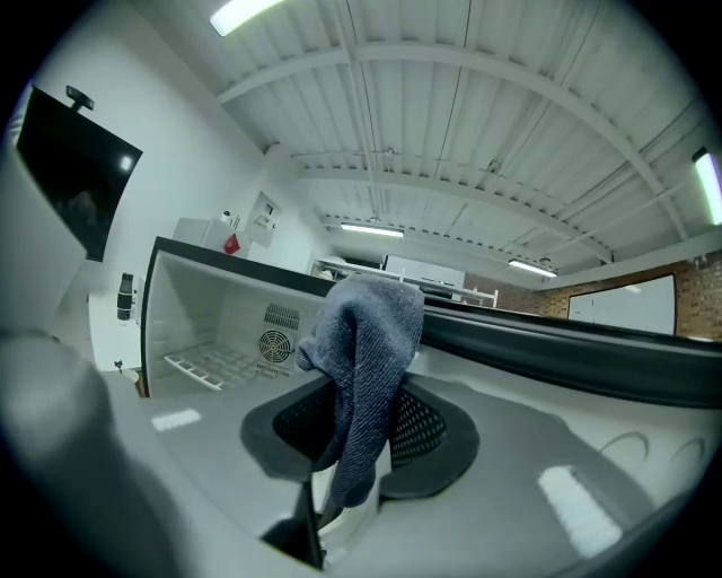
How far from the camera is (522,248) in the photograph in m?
2.624

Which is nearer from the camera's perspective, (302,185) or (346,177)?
(346,177)

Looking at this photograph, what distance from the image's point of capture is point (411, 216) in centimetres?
299.5

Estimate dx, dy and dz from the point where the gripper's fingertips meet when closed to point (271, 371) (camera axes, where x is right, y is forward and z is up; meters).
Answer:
(-0.208, 0.225, -0.142)

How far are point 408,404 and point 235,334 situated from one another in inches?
18.45

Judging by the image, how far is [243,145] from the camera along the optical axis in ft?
4.491

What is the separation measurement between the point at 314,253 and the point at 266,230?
180.1 centimetres

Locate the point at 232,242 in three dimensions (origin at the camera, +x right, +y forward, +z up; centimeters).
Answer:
(-115.9, 123.4, 37.6)

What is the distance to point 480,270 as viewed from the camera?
11.099ft

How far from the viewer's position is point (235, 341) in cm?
36.5

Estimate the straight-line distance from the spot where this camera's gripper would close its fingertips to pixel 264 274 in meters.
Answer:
0.155

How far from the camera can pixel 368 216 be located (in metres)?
3.474

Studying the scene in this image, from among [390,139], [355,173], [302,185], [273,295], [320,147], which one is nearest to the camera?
[273,295]

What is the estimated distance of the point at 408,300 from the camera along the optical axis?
0.097 metres

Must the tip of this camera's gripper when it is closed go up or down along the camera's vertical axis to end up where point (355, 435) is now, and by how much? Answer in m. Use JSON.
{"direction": "down", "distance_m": 0.034}

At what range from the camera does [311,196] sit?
309.2 centimetres

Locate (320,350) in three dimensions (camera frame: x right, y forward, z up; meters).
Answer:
(-0.026, 0.091, -0.037)

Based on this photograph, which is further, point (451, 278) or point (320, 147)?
point (451, 278)

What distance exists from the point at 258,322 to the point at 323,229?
3.984 m

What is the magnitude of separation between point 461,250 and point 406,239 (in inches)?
48.00

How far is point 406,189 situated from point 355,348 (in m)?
2.451

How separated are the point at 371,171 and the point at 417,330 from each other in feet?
7.162

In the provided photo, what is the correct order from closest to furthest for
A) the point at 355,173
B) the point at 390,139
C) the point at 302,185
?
the point at 390,139 < the point at 355,173 < the point at 302,185

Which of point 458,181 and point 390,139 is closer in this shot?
point 390,139

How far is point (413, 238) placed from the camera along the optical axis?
3.476 metres

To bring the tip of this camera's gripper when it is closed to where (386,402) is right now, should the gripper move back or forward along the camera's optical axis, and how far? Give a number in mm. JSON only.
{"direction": "back", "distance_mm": 26}

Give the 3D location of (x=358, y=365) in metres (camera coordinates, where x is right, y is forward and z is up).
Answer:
(-0.004, 0.082, -0.040)
